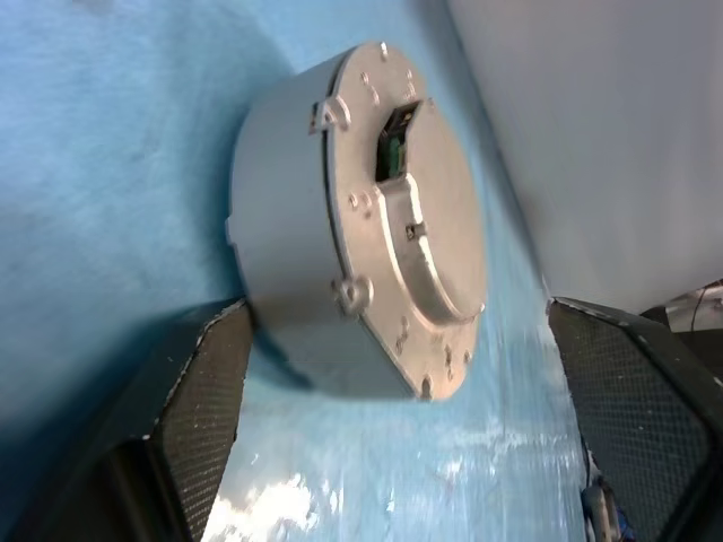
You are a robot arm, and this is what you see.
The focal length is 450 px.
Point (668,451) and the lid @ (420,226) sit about two inches from each other.
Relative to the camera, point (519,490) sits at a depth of eleven inches.
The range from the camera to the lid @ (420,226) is four inches.
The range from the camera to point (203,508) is three inches.
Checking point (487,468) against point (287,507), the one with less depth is point (287,507).
